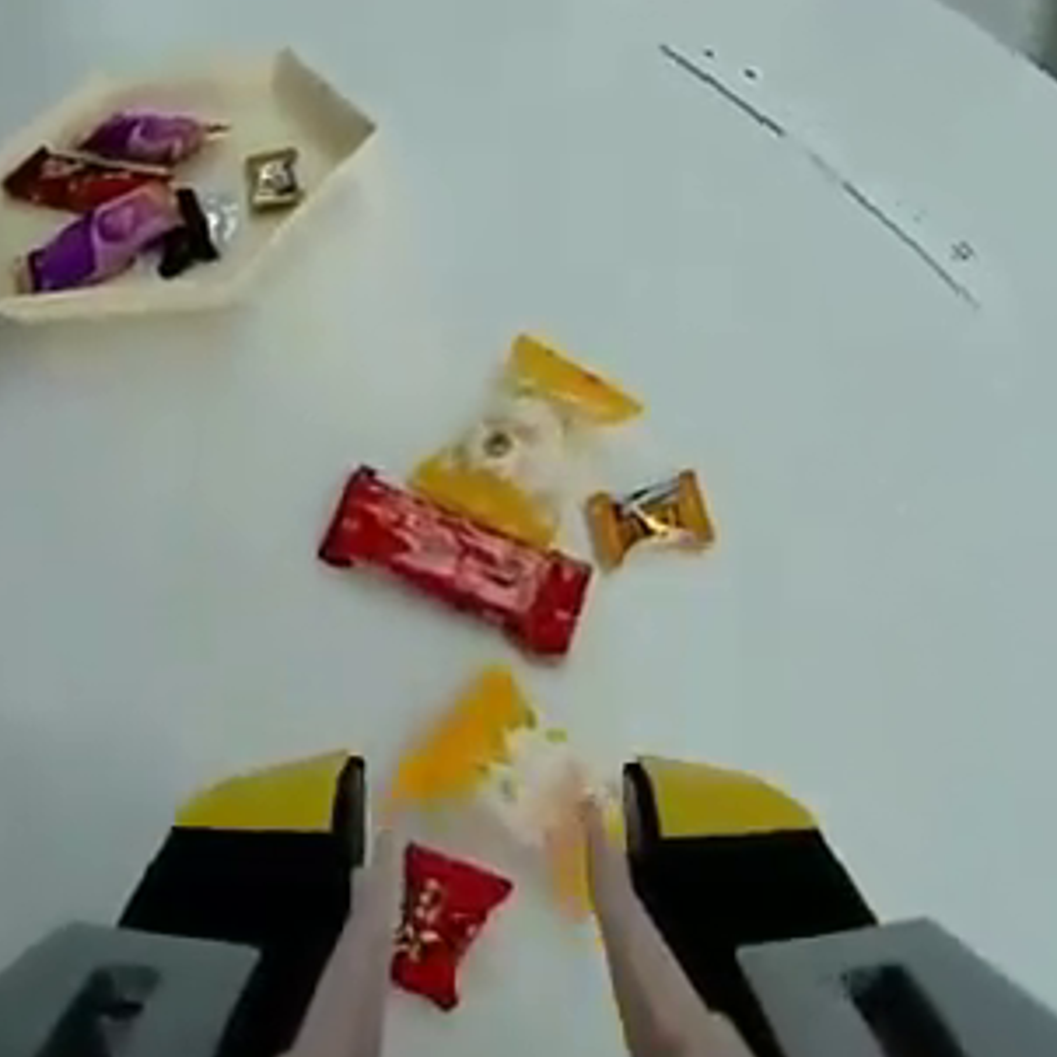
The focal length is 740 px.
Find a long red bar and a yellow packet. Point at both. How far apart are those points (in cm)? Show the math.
Long red bar: pixel (453, 561), depth ≈ 22.9 cm
Yellow packet: pixel (516, 435), depth ≈ 24.8 cm
Difference across the image ≈ 4.4 cm
Depth difference = 24.8 − 22.9 = 1.9 cm
Straight-line distance = √(difference across the image² + depth difference²) = √(4.4² + 1.9²) = 4.8 cm
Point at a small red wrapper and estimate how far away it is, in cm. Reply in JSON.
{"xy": [435, 915], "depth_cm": 16.9}
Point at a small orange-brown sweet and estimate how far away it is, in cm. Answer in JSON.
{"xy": [649, 519], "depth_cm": 24.6}
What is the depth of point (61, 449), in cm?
24.9
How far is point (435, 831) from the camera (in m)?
0.192
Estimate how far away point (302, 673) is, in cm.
21.5
